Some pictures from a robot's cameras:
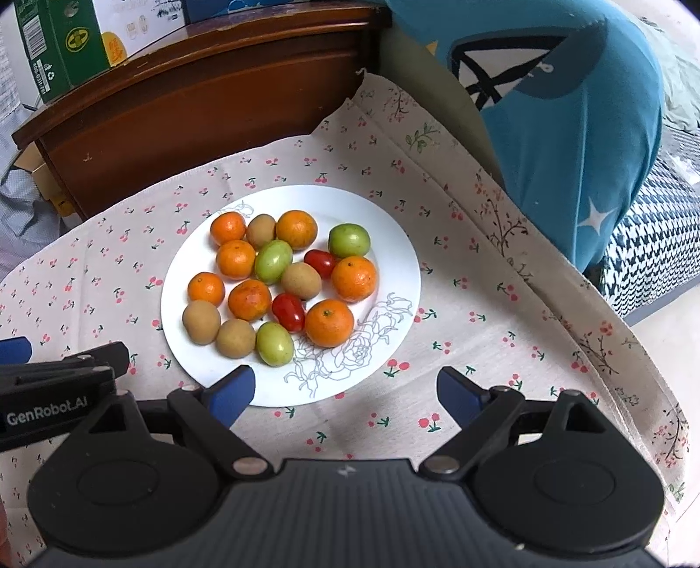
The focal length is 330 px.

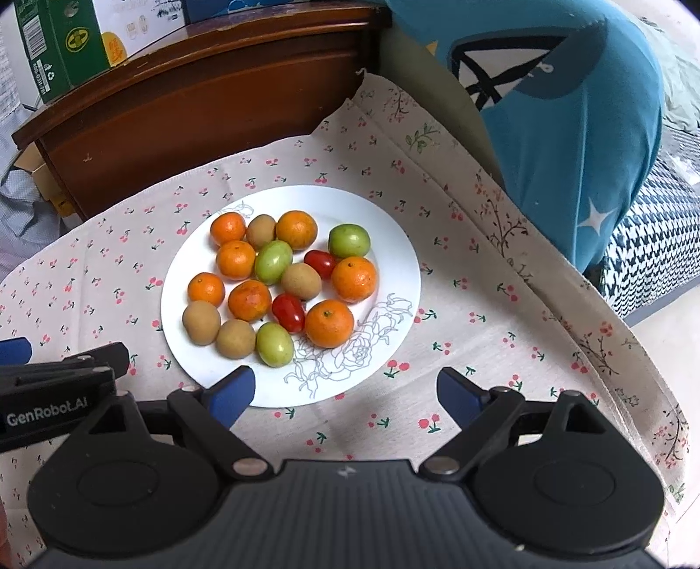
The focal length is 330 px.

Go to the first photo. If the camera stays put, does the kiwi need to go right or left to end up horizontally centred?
Right.
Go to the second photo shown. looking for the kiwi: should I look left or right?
Left.
